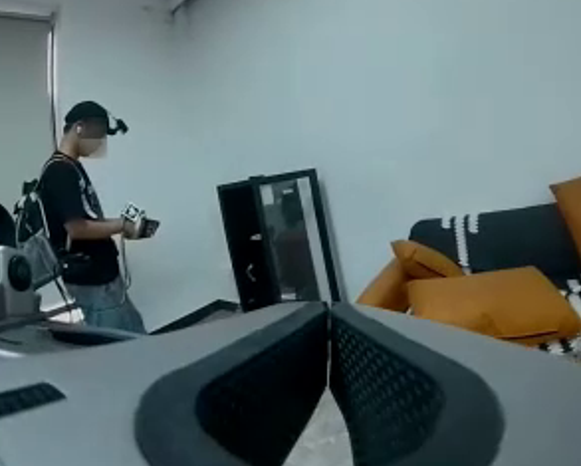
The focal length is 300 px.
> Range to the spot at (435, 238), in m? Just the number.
1.403
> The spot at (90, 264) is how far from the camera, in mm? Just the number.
1289
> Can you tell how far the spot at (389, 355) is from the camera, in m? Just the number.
0.078
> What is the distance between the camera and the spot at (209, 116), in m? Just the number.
2.392
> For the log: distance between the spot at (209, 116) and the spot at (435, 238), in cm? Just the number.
200.4
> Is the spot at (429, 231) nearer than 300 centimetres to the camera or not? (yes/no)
yes
